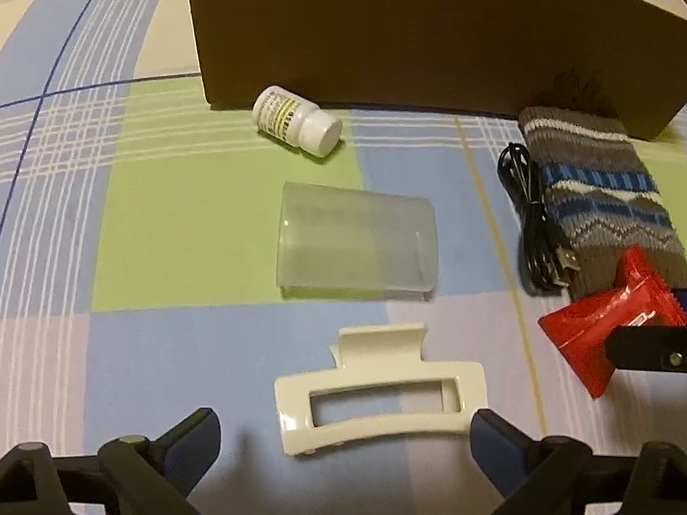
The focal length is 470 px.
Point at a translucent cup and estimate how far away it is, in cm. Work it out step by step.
Position in the image: (357, 246)
Edge pixels: (278, 239), (437, 246)
Apparent size = sqrt((437 - 278)^2 + (246 - 239)^2) = 159 px
True size: about 7.4 cm
Depth = focal length * true size / apparent size = 470 * 7.4 / 159 = 21.9 cm
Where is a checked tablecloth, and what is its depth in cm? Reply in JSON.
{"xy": [46, 230], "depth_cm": 22.1}
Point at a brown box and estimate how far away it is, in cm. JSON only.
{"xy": [454, 29], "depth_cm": 21.5}
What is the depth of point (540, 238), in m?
0.225
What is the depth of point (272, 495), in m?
0.185
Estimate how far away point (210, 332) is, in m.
0.210
